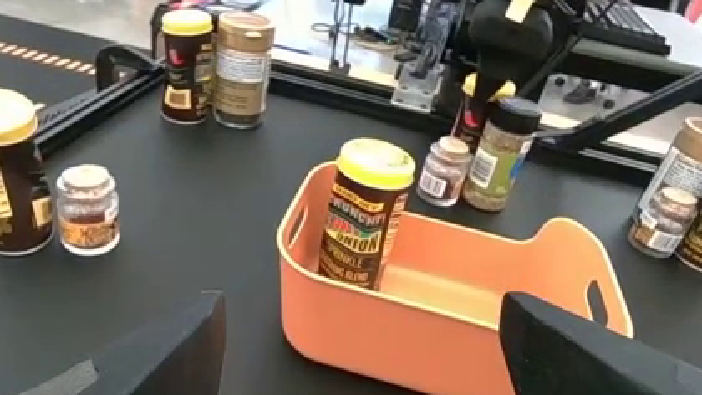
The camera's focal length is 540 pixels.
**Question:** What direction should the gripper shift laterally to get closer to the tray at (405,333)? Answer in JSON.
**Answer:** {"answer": "right"}

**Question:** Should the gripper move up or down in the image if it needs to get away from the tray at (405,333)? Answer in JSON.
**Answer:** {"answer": "up"}

